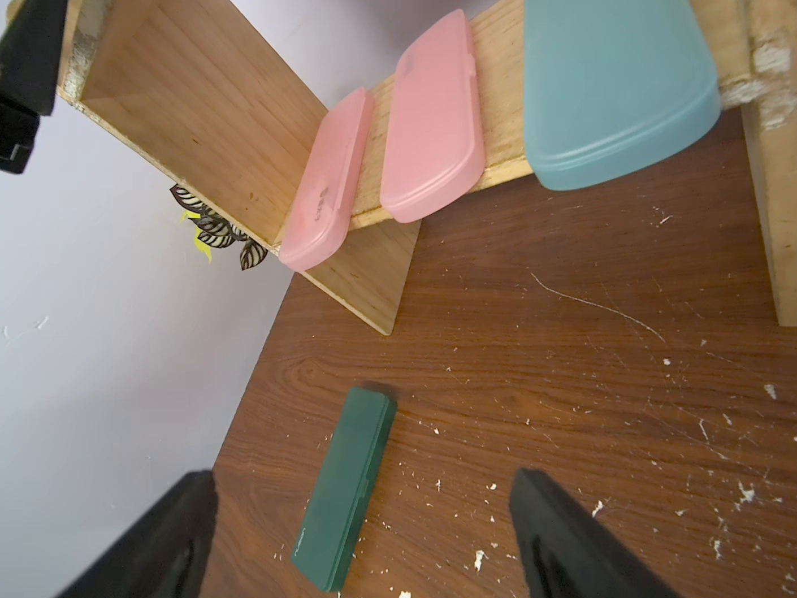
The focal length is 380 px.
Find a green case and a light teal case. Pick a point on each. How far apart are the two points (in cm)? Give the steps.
Green case: at (328, 536), depth ≈ 41.8 cm
Light teal case: at (622, 100), depth ≈ 16.5 cm
Offset across the image ≈ 36.7 cm
Depth offset = 41.8 - 16.5 = 25.3 cm
Straight-line distance = sqrt(offset across the image^2 + depth offset^2) = sqrt(36.7^2 + 25.3^2) = 44.6 cm
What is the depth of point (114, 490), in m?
0.658
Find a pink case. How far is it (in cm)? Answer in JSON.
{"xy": [316, 227], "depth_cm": 32.2}
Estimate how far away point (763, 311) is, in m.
0.278
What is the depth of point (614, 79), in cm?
17.5
